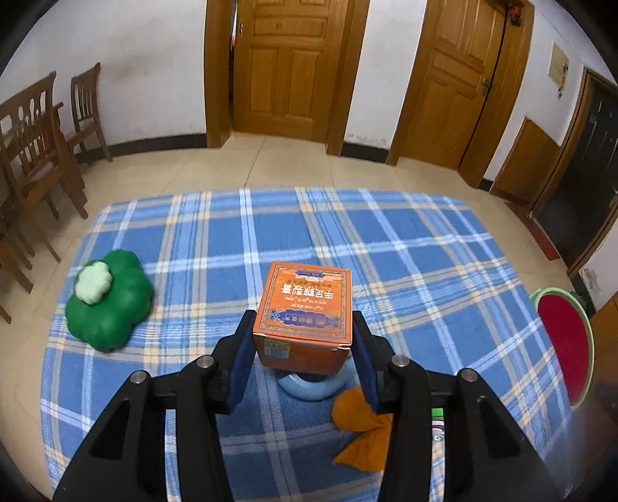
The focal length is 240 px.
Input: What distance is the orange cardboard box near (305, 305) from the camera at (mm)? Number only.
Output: 111
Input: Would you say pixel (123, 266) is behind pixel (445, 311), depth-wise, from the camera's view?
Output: nope
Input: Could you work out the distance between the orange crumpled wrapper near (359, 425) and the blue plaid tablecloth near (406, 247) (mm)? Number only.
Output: 186
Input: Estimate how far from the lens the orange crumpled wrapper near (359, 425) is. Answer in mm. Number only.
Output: 110
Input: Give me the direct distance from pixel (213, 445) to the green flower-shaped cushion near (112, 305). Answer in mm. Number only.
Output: 152
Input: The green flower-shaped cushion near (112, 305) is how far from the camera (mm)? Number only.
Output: 132
